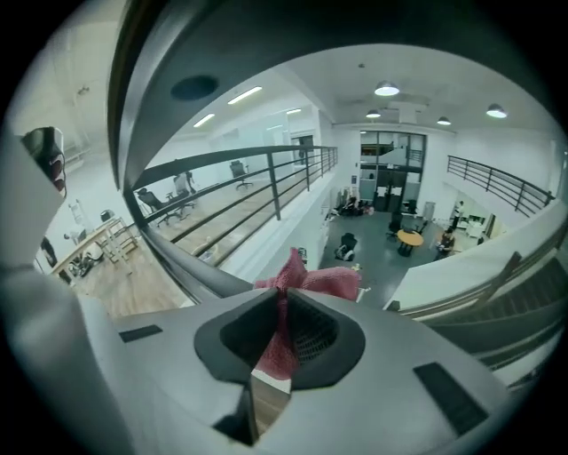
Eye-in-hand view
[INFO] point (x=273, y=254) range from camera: 1256 mm.
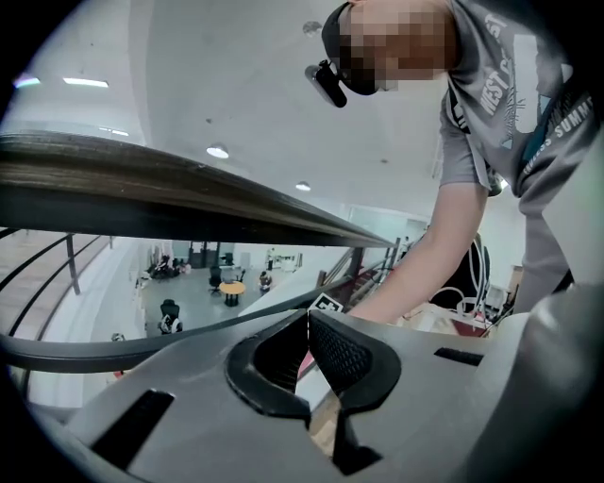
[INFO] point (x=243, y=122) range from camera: 3334 mm.
